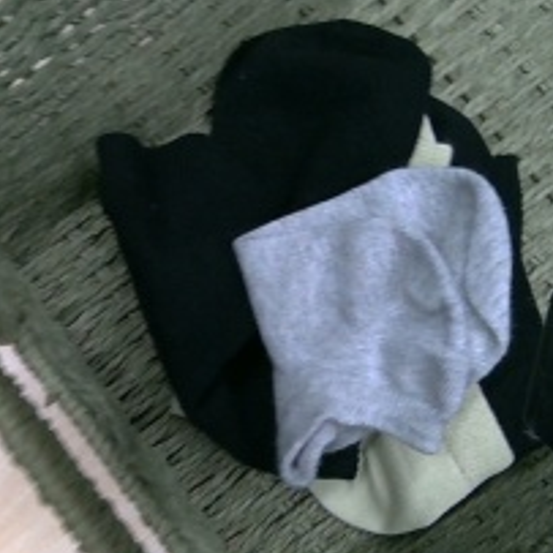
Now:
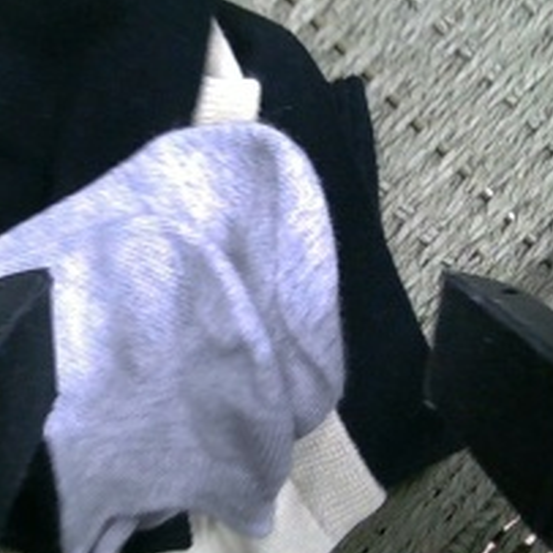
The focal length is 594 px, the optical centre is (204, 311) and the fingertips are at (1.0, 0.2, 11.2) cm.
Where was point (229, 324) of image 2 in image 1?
[435, 292]
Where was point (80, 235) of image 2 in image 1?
[326, 228]
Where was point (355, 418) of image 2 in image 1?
[495, 395]
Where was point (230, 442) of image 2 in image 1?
[416, 381]
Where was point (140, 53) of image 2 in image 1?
[377, 118]
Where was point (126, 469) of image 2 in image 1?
[337, 392]
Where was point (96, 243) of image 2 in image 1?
[339, 234]
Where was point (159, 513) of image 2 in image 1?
[354, 429]
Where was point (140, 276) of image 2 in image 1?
[371, 257]
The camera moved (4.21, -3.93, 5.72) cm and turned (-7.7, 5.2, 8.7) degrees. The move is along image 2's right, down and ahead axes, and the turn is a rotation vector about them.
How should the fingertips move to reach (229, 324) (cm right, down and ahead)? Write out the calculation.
In image 1: (435, 292)
Lens distortion: small
Without the rotation = (435, 292) rotated by (7.7, -5.2, -8.7) degrees = (367, 183)
Disparity in y = 183 − 324 = -141 px
Pixels from centre = 183 − 311 = -128 px
Depth = (focal length × move down − pixels from centre × move ahead) ÷ disparity = (594 × (-3.93) − (-128) × 5.72) ÷ (-141) = (-2334.42 − (-732.16)) ÷ (-141) = -1602.26 ÷ (-141) = 11.4 cm
Right of the camera = (x − centre x) × depth ÷ focal length = (229 − 204) × 11.4 ÷ 594 = 0.5 cm
Down from the camera = (y − centre y) × depth ÷ focal length = (324 − 311) × 11.4 ÷ 594 = 0.2 cm
From the fingertips = (right, down, depth) − fingertips = (0.5, 0.2, 11.4) − (1.0, 0.2, 11.2) = (-0.5, 0.0, 0.2) cm
Is that point where the fingertips would close? yes
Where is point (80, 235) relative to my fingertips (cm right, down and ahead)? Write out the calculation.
In image 1: (326, 228)
Lens distortion: small
Without the rotation = (326, 228) rotated by (7.7, -5.2, -8.7) degrees = (253, 133)
Disparity in x = 253 − 80 = 173 px
Pixels from centre = 253 − 204 = 49 px
Depth = (focal length × move right − pixels from centre × move ahead) ÷ disparity = (594 × 4.21 − 49 × 5.72) ÷ 173 = (2500.74 − 280.28) ÷ 173 = 2220.46 ÷ 173 = 12.8 cm
Right of the camera = (x − centre x) × depth ÷ focal length = (80 − 204) × 12.8 ÷ 594 = -2.7 cm
Down from the camera = (y − centre y) × depth ÷ focal length = (235 − 311) × 12.8 ÷ 594 = -1.6 cm
From the fingertips = (right, down, depth) − fingertips = (-2.7, -1.6, 12.8) − (1.0, 0.2, 11.2) = (-3.7, -1.8, 1.6) cm
Is that point where the fingertips would close? no
